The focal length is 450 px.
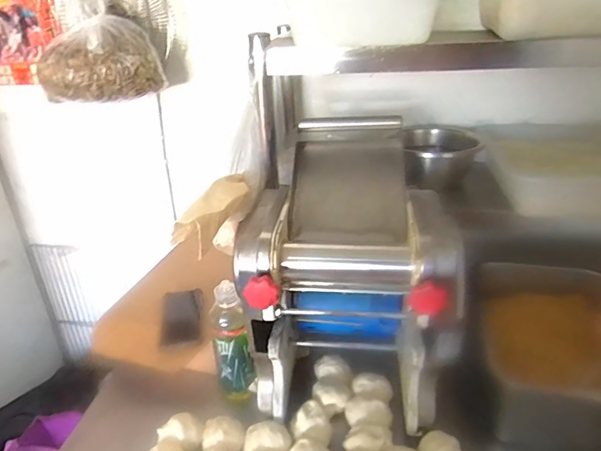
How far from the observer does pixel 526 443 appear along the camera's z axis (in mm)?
710

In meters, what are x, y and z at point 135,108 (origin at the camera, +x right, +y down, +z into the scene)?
(-0.411, -0.291, 1.107)

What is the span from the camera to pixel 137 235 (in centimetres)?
129.6

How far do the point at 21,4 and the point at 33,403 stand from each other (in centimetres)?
104.0

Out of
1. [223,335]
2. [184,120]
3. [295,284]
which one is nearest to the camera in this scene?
[295,284]

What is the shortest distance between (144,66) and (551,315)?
37.78 inches

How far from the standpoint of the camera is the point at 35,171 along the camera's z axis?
48.36 inches

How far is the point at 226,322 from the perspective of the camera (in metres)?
0.75

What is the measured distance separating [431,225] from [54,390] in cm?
122.6

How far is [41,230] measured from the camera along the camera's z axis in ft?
4.32

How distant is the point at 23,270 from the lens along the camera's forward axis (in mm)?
1307

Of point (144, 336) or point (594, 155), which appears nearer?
point (144, 336)

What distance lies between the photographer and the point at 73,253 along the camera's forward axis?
135.6 cm

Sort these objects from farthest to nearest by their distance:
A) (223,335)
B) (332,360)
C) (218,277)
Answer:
(218,277) → (332,360) → (223,335)

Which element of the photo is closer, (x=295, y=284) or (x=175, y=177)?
(x=295, y=284)

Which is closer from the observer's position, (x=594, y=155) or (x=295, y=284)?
(x=295, y=284)

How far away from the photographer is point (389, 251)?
2.103 feet

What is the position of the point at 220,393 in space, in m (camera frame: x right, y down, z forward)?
(-0.151, 0.318, 0.841)

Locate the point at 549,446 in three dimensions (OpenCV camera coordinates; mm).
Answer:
(385, 342, 695)

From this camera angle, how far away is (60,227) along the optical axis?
4.309 feet

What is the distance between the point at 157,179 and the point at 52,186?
32.7 cm

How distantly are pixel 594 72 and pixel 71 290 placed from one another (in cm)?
145.5

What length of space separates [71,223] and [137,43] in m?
0.65
